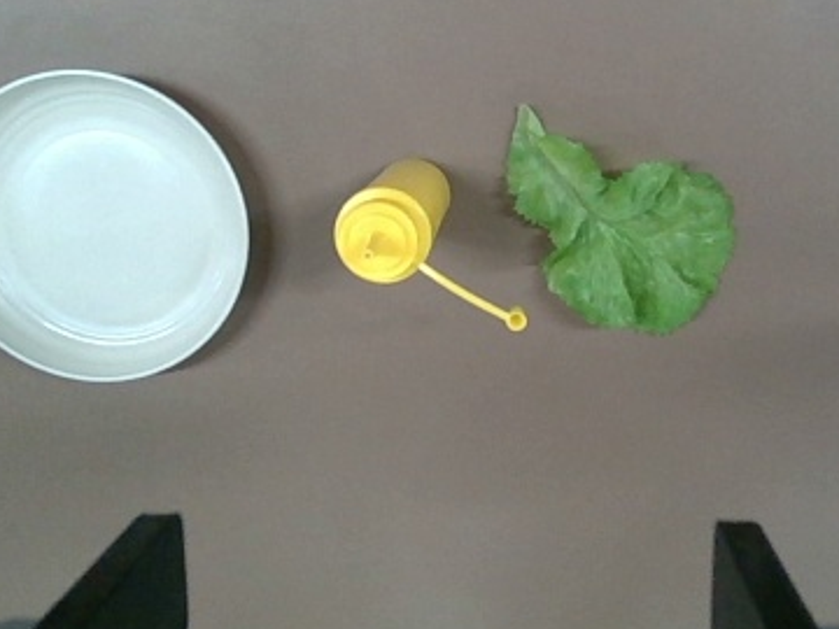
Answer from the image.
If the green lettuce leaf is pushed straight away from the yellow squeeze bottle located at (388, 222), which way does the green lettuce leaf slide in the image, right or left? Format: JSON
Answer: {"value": "right"}
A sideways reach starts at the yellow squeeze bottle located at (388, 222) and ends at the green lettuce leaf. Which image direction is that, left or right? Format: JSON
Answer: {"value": "right"}
